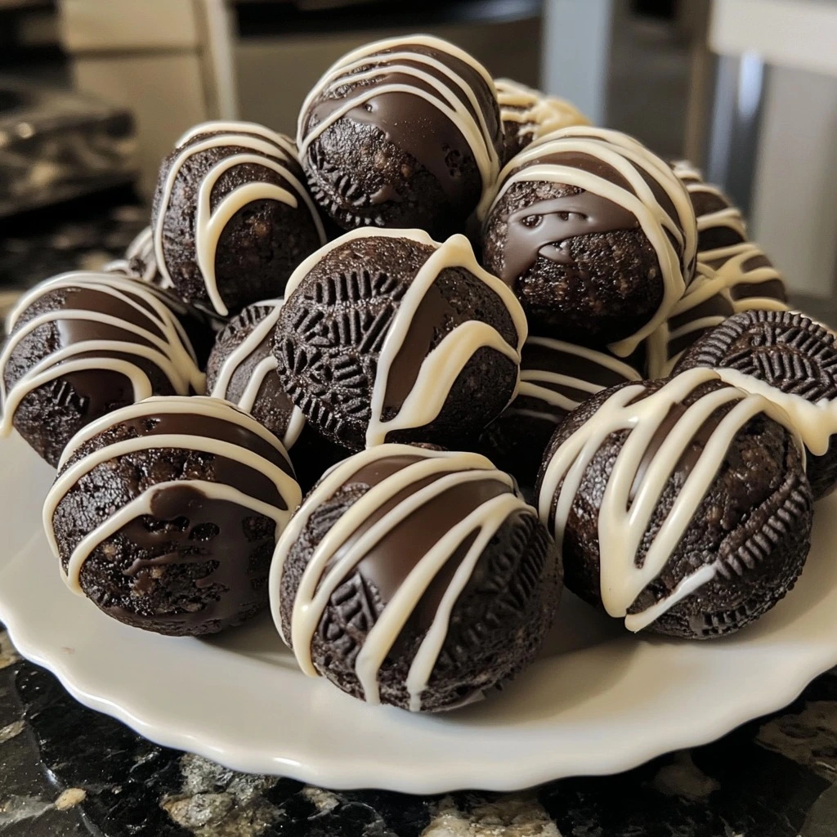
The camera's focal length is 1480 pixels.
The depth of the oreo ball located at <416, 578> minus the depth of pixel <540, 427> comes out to -5 cm.
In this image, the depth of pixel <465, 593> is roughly 20 cm.
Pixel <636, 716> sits 21 cm from the camera.
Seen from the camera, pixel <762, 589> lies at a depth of 21 cm.
